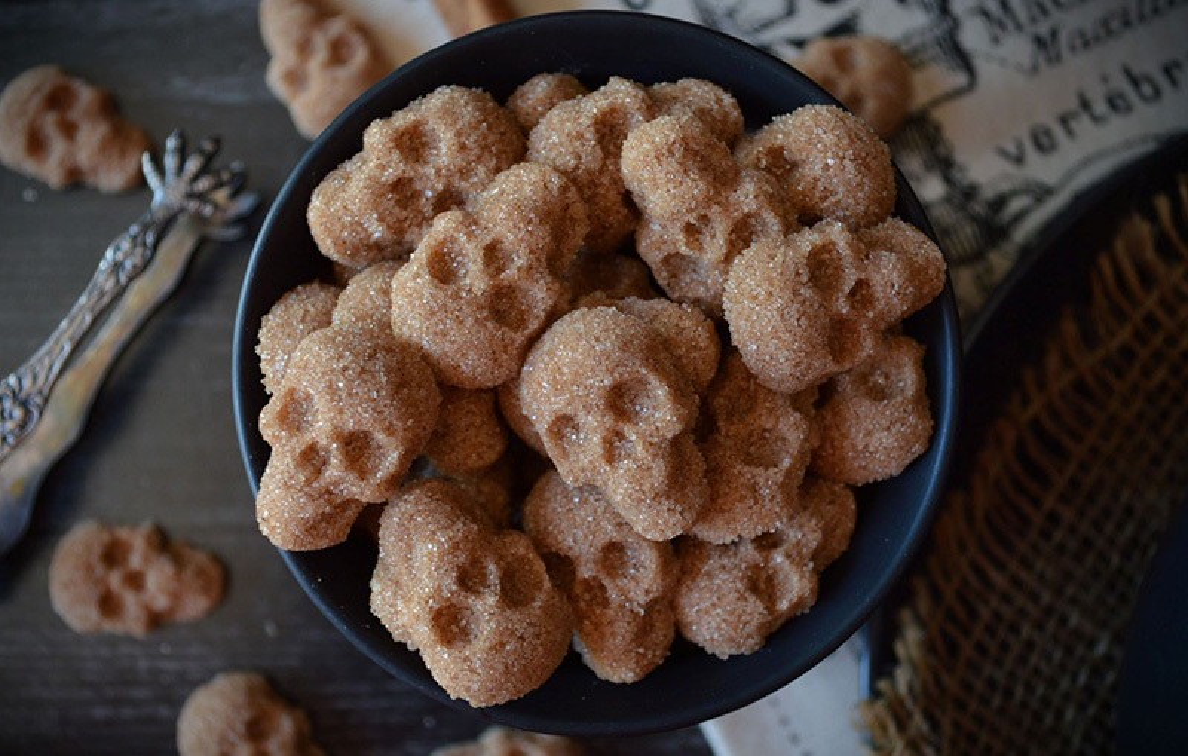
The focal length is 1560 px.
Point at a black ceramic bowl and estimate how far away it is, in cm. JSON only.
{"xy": [685, 666], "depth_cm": 32.7}
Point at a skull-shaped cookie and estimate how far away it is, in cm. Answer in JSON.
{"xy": [618, 418], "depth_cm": 29.2}
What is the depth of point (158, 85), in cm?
41.4
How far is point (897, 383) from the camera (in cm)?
31.6
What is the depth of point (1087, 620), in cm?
39.1
